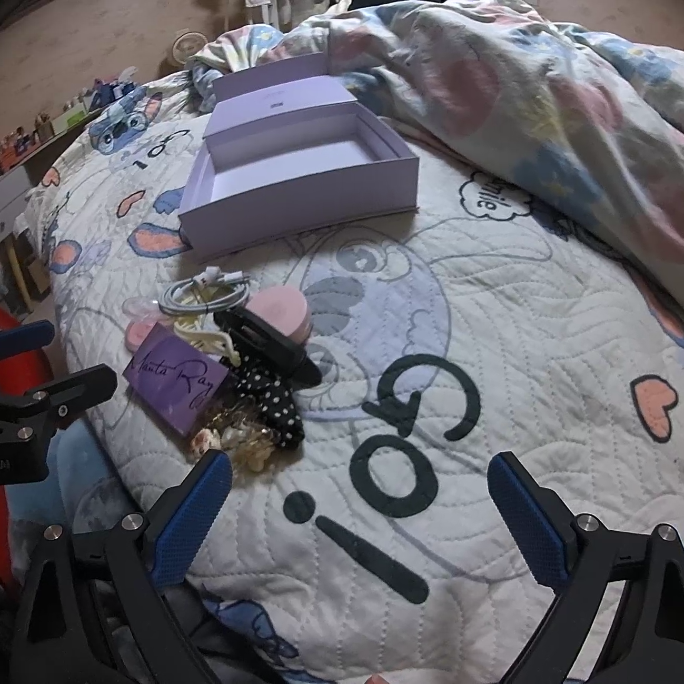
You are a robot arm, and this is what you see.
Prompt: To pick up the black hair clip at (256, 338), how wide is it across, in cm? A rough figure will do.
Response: 2 centimeters

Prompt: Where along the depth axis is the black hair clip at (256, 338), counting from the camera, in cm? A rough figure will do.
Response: 21 centimeters

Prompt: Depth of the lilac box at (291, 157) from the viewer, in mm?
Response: 367 millimeters

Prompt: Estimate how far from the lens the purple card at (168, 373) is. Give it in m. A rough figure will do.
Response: 0.19 meters

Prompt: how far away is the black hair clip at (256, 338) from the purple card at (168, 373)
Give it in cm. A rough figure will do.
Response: 7 centimeters

